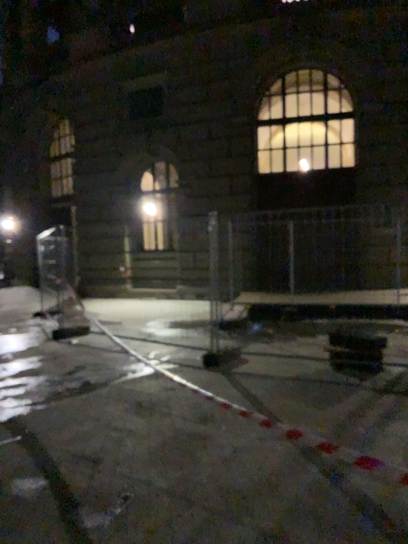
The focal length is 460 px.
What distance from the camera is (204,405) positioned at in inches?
168

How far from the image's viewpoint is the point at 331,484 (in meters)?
2.81

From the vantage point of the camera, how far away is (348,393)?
14.8 feet

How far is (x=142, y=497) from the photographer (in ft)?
8.77

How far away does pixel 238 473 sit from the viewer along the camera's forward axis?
2.94 metres

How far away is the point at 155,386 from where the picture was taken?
491 centimetres

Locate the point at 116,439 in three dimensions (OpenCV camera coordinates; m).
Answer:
(-0.66, 1.33, 3.50)

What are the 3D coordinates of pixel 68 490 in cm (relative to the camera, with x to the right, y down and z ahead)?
(-81, 135, 275)

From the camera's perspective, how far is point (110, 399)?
14.6ft

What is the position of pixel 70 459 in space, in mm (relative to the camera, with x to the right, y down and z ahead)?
(-924, 1341, 3180)

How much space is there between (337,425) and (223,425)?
963mm

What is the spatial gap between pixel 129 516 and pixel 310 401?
2.34 meters

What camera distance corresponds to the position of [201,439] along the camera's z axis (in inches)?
137

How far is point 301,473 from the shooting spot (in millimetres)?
2943
